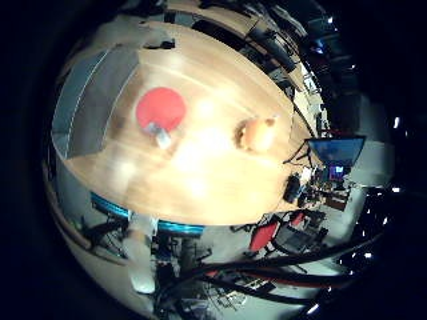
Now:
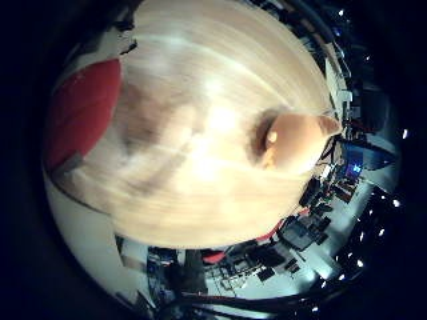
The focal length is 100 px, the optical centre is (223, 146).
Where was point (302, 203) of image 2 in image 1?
[287, 198]
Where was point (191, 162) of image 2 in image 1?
[206, 141]
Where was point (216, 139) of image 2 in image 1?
[218, 132]
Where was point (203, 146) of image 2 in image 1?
[212, 134]
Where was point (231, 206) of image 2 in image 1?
[225, 175]
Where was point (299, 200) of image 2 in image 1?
[283, 195]
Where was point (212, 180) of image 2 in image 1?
[215, 154]
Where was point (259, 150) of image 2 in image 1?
[239, 140]
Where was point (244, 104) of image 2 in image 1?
[231, 117]
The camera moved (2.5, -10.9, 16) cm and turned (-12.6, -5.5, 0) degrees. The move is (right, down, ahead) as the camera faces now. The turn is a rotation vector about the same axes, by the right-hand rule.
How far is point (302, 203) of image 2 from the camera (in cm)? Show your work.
In image 1: (287, 198)
Lens distortion: too large to triangulate
Depth ≈ 44.6 cm
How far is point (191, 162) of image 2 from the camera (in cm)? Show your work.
In image 1: (206, 141)
Lens distortion: small
With the camera's turn undone = (206, 141) rotated by (12.6, 5.5, 0) degrees = (215, 119)
Shift in y = 119 - 162 = -43 px
Pixels from centre = 119 - 146 = -27 px
Depth = (focal length * move down - pixels from centre * move ahead) / shift = (100 * (-10.9) - (-27) * 16) / (-43) = (-1090 - (-432)) / (-43) = -658 / (-43) = 15.3 cm
